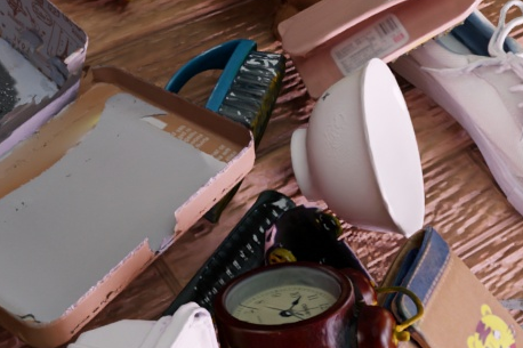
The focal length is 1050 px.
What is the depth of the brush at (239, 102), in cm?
69.0
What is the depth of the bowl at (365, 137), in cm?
68.2
